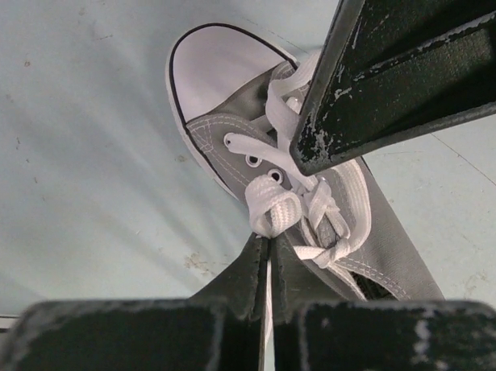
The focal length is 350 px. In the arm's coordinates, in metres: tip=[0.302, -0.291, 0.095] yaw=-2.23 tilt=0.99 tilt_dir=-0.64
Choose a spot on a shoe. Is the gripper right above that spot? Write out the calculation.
Shoe: pixel (239, 80)
Going straight down, the gripper lands at: (276, 234)
Gap right in the image ≈ -0.019 m
Gap up in the image ≈ 0.089 m
Image right, in the arm's axes = (cos(yaw), sin(yaw)) = (cos(-2.23), sin(-2.23)) = (-0.612, -0.790)
Image up, in the arm's axes = (-sin(yaw), cos(yaw)) = (0.790, -0.612)
Move = gap right × image right + gap up × image up = -0.019 × (-0.612, -0.790) + 0.089 × (0.790, -0.612) = (0.082, -0.039) m
New position = tip + move = (0.302, -0.291) + (0.082, -0.039) = (0.384, -0.330) m
Length of the move = √(0.082² + (-0.039)²) = 0.091 m
Lined up (within 0.02 m)? 0.091 ≥ 0.02, so no
